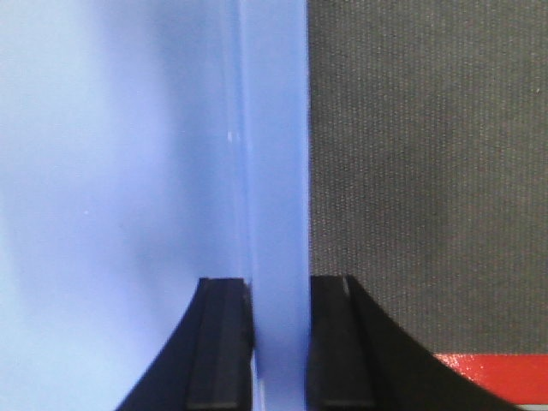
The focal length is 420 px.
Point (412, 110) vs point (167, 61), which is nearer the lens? point (167, 61)
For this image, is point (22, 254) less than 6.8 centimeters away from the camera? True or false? false
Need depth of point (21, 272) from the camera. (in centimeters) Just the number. 15
